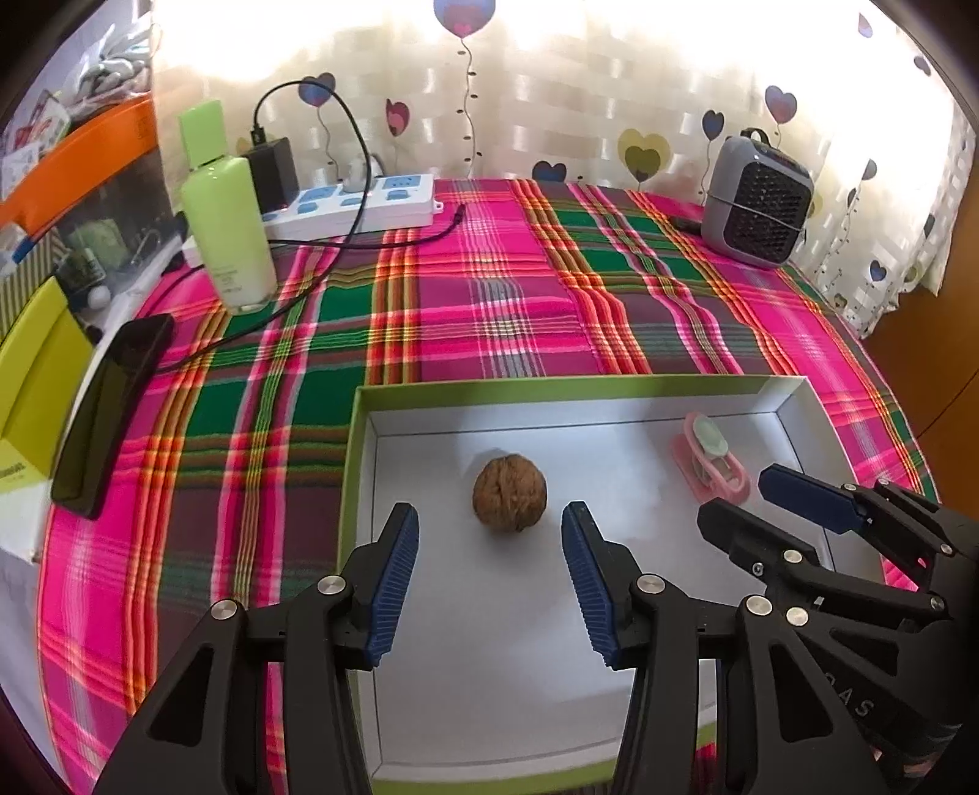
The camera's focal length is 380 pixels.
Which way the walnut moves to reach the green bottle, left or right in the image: left.
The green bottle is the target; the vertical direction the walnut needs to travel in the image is up.
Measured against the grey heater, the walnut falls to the left in the image.
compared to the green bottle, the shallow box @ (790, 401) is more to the right in this shot.
